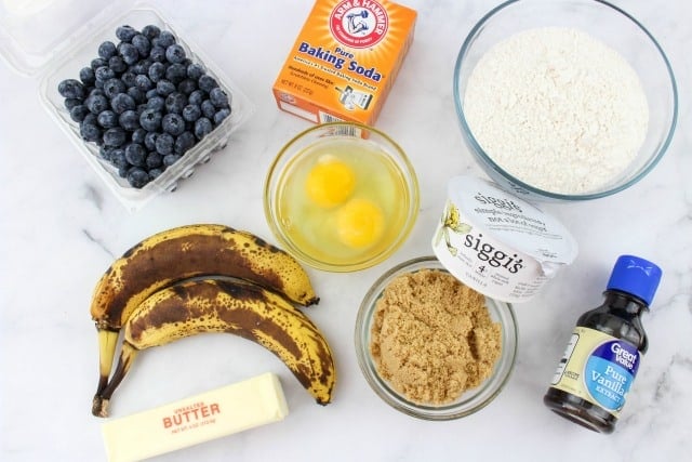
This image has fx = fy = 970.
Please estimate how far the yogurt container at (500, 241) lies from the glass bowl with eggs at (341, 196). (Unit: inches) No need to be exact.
5 in.

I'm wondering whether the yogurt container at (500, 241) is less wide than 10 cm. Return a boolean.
True

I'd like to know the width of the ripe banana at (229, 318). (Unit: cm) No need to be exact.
3 cm.

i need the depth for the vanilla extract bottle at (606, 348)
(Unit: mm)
585 mm.

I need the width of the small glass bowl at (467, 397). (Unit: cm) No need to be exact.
10 cm.

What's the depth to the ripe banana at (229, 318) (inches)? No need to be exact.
24 in.

